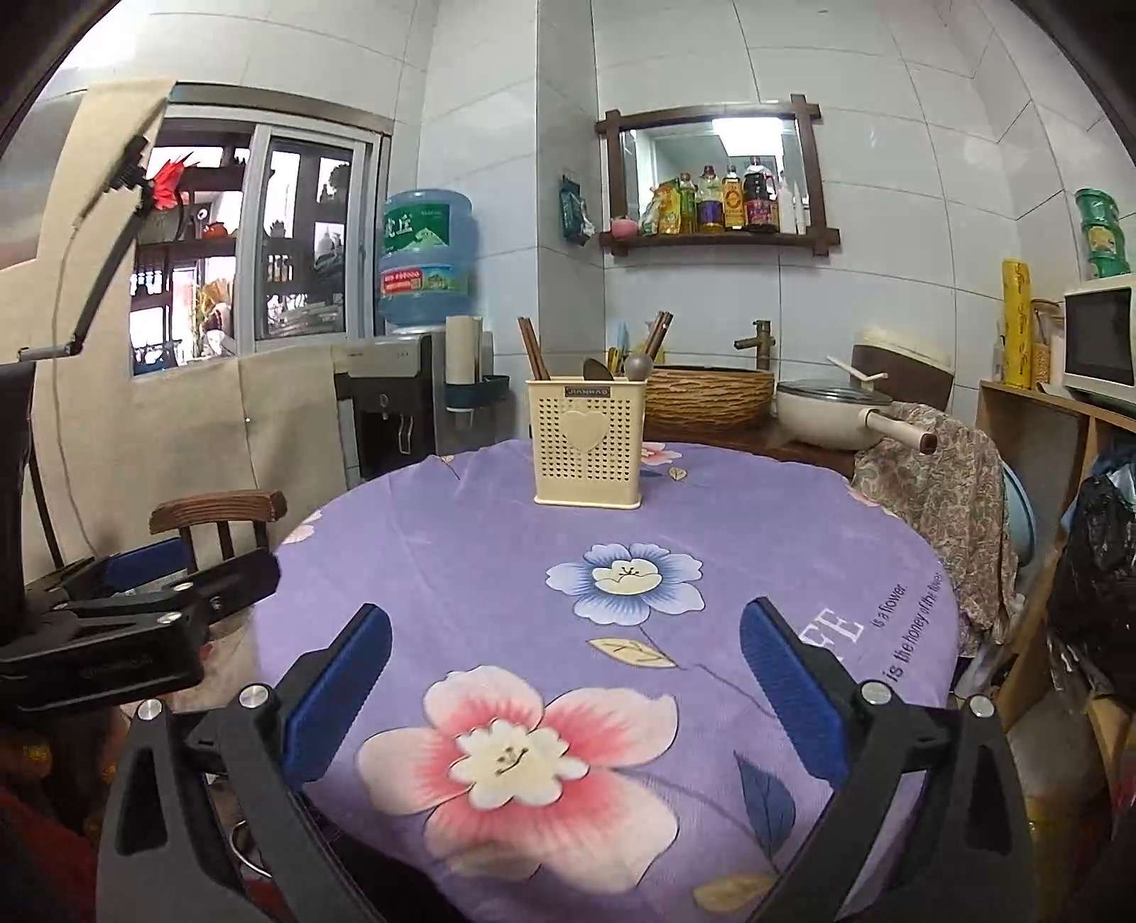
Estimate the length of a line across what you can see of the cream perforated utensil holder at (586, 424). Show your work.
Physical size ~ 13.0 cm
Edges: (533, 439), (641, 444)
Size in the image = sqrt((641 - 533)**2 + (444 - 439)**2) = 108 px
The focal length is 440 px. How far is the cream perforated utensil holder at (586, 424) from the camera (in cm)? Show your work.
Depth = focal length * physical size / size in the image = 440 * 13.0 / 108 = 53.0 cm
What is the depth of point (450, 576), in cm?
37.4
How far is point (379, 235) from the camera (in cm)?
112.0
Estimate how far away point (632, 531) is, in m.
0.460
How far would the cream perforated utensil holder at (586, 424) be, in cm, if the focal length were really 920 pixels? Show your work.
Depth = focal length * physical size / size in the image = 920 * 13.0 / 108 = 110.7 cm
